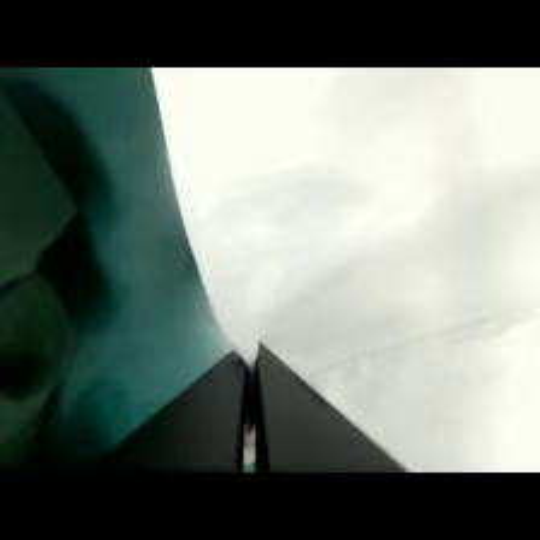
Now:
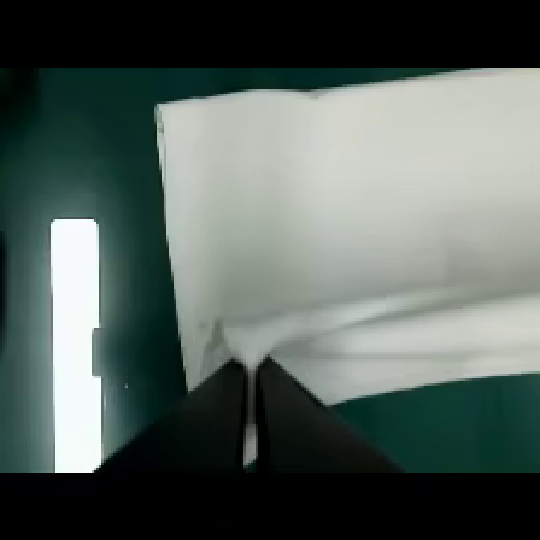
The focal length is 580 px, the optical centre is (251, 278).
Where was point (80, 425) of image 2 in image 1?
out of view
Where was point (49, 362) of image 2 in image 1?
out of view
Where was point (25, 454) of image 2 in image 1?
out of view
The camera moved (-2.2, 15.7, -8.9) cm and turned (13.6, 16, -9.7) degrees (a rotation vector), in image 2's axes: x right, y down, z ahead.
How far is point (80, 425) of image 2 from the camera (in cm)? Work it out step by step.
In image 1: out of view, so can't triangulate
Depth by eye ≈ 27.8 cm
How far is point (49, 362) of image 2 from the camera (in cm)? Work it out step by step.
In image 1: out of view, so can't triangulate
Depth by eye ≈ 27.6 cm
